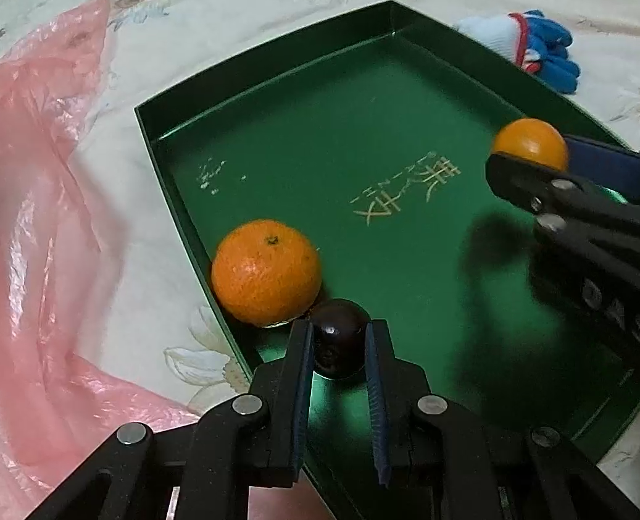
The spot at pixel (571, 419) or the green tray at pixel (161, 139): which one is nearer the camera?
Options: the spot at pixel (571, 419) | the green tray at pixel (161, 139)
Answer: the spot at pixel (571, 419)
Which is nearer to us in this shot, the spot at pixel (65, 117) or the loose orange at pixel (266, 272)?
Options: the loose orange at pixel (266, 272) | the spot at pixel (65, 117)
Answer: the loose orange at pixel (266, 272)
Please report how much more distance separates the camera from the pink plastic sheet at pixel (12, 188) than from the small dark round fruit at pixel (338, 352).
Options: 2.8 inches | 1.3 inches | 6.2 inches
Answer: 1.3 inches
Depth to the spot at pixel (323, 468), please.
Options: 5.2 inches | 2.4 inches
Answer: 5.2 inches
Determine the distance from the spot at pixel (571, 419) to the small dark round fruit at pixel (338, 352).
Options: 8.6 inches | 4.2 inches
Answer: 4.2 inches
